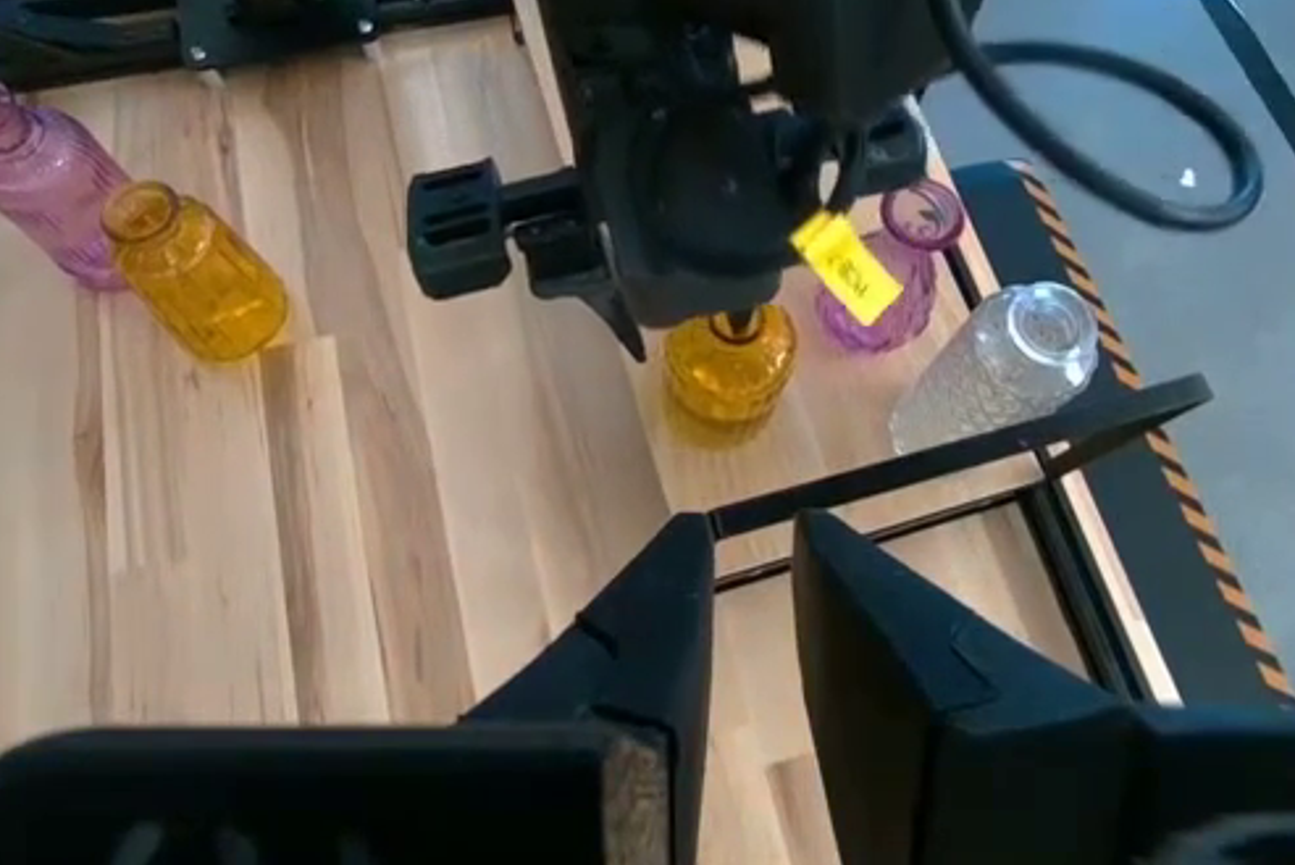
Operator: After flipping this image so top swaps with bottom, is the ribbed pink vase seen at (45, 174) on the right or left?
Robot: left
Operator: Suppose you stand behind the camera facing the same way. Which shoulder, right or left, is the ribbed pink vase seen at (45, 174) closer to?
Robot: left
